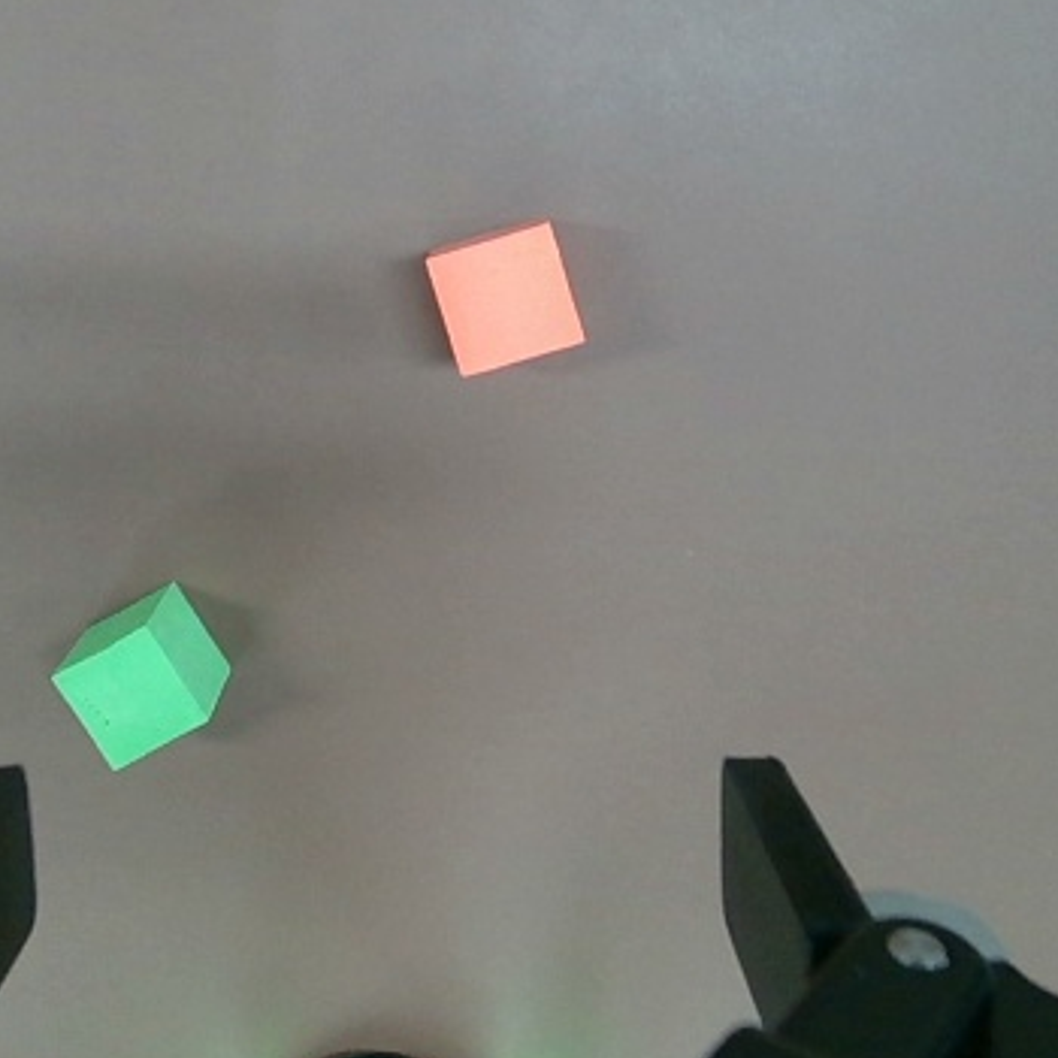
Input: Can you estimate how wide the orange cube at pixel x=503, y=291 actually is? A rough figure will do. Answer in a sentence.
Output: The width of the orange cube at pixel x=503, y=291 is 62 millimetres.
Input: The green cube at pixel x=140, y=681 and the orange cube at pixel x=503, y=291: distance? A rough figure will do. Answer in a sentence.
Output: The direct distance between the green cube at pixel x=140, y=681 and the orange cube at pixel x=503, y=291 works out to 274 millimetres.
Input: Quick one: depth of the green cube at pixel x=140, y=681? A rough figure will do. Answer in a sentence.
Output: The z-distance from the camera to the green cube at pixel x=140, y=681 is 600 millimetres.
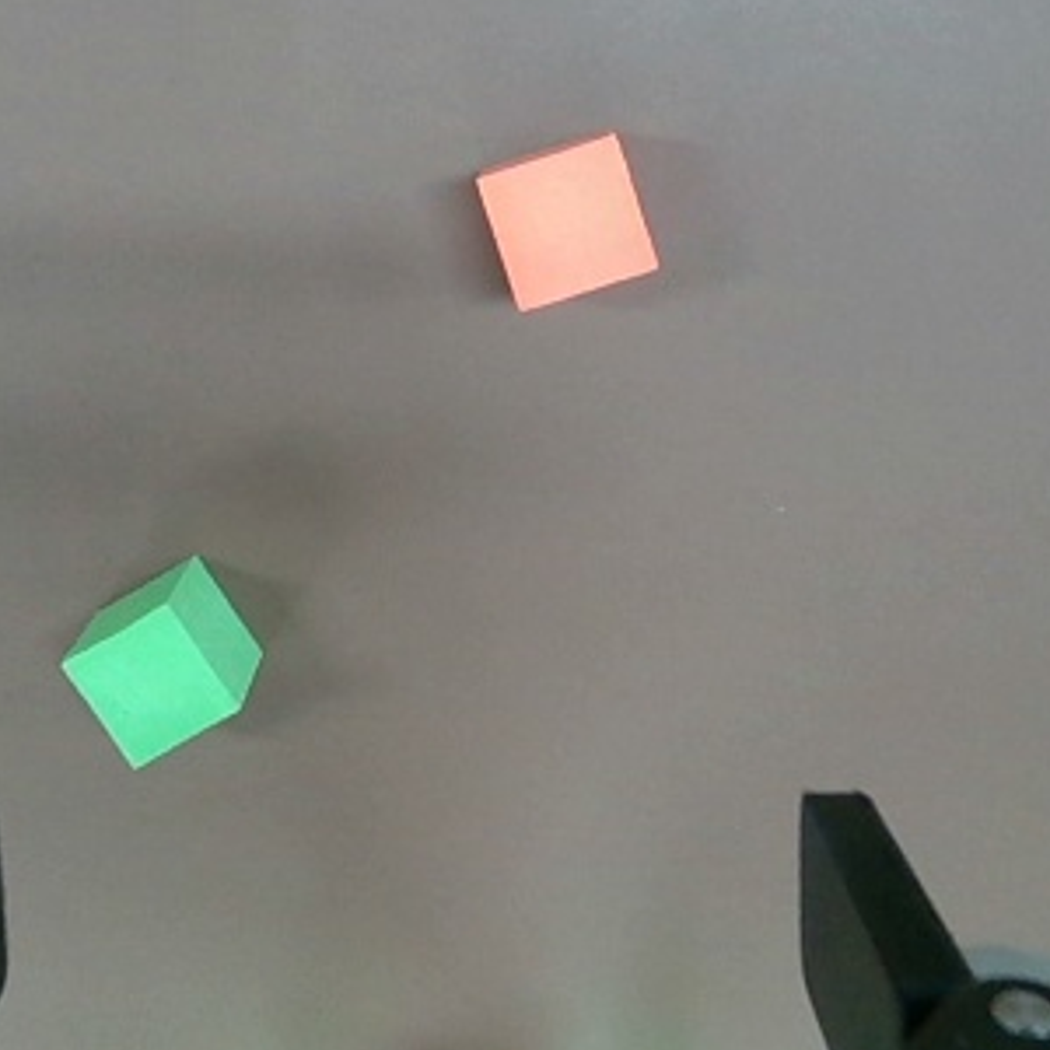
Input: The green cube at pixel x=169, y=656 and the orange cube at pixel x=565, y=215: distance? A rough figure will do. Answer in a sentence.
Output: The direct distance between the green cube at pixel x=169, y=656 and the orange cube at pixel x=565, y=215 works out to 267 millimetres.
Input: Quick one: depth of the orange cube at pixel x=565, y=215? A rough figure will do. Answer in a sentence.
Output: The z-distance from the camera to the orange cube at pixel x=565, y=215 is 569 millimetres.
